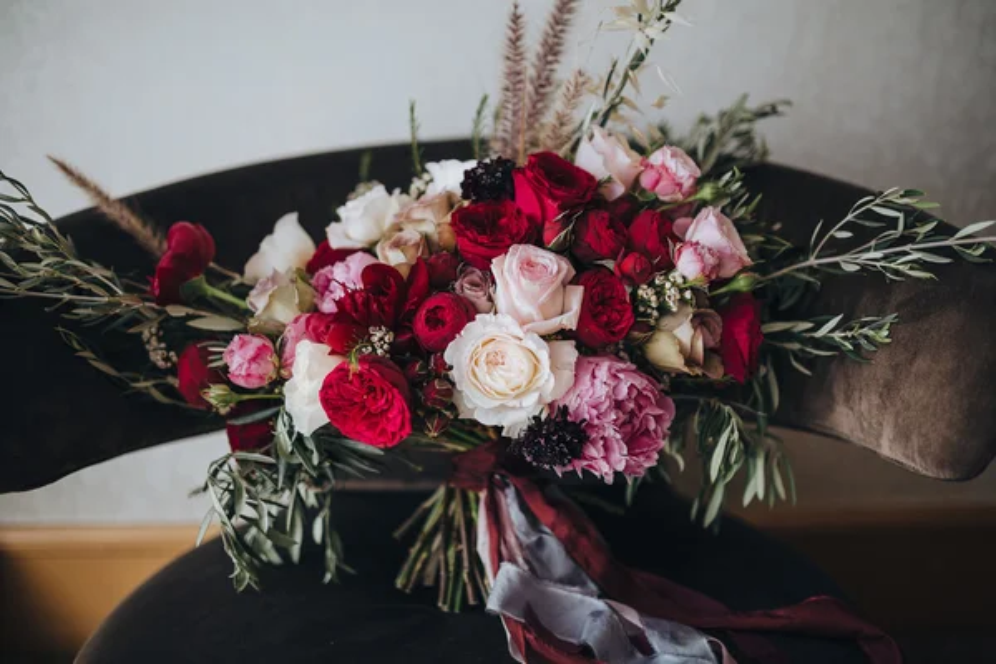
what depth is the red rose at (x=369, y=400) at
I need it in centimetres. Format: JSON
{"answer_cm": 74.5}

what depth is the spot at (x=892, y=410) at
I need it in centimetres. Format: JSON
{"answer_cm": 85.8}

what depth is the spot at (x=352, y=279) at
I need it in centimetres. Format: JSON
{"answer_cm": 81.0}

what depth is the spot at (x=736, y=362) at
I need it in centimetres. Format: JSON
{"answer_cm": 81.0}

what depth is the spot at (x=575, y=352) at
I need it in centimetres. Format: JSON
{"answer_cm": 76.3}

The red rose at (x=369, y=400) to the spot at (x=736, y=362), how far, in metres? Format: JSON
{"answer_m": 0.263}

